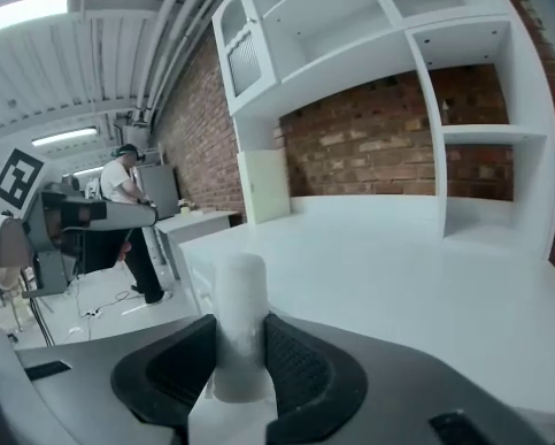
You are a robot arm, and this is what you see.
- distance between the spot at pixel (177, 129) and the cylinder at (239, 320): 2523 mm.
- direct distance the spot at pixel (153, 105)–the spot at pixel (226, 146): 1850 mm.
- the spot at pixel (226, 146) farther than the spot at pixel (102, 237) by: 1146 mm.
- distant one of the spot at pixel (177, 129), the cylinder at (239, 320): The spot at pixel (177, 129).
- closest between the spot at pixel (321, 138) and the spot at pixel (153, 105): The spot at pixel (321, 138).
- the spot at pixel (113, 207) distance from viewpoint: 129 mm.
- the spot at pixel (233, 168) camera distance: 1294 mm.
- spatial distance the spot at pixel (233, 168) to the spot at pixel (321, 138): 747 mm.
